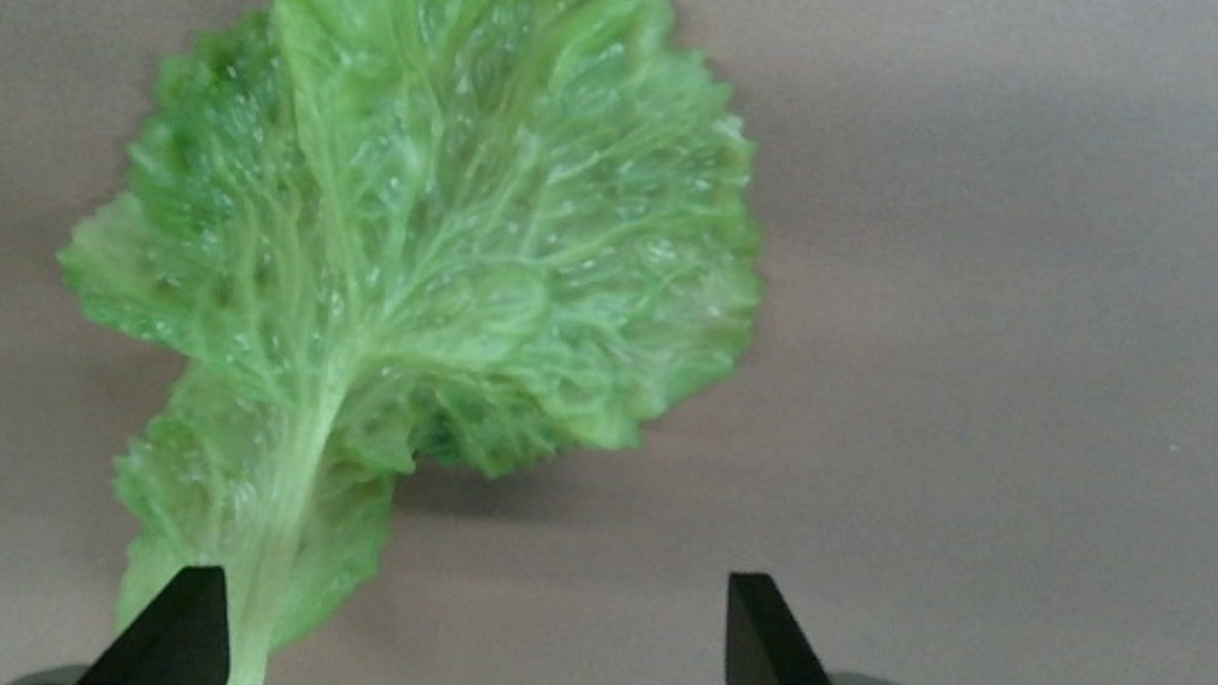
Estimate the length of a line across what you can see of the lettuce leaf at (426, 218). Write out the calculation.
Physical size ≈ 14.0 cm
Edge pixels: (115, 490), (671, 5)
Size in pixels = √((671 - 115)² + (490 - 5)²) = 738 px
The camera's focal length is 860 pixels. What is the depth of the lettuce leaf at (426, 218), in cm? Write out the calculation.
Depth = focal length · physical size / size in pixels = 860 · 14.0 / 738 = 16.3 cm
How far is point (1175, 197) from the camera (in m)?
0.177
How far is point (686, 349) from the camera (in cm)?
16.7
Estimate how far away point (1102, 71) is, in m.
0.165
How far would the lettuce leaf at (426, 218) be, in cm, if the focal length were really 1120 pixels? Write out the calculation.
Depth = focal length · physical size / size in pixels = 1120 · 14.0 / 738 = 21.2 cm
